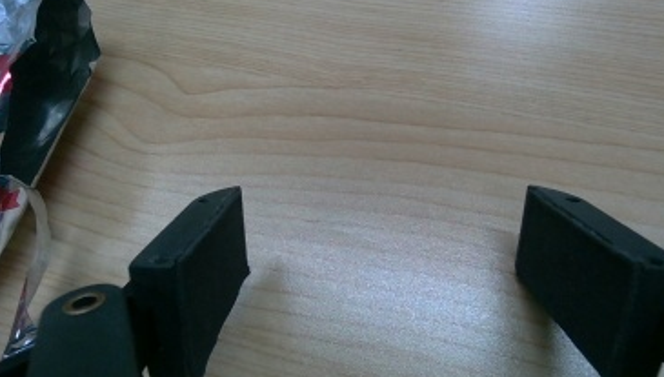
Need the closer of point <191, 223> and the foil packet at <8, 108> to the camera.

Point <191, 223>

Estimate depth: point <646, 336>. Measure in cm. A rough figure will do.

6 centimetres

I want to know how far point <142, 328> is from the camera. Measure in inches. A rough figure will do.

3 inches

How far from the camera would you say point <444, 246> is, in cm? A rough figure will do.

11 centimetres

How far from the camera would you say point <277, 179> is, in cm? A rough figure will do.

13 centimetres

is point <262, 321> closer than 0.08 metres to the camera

No

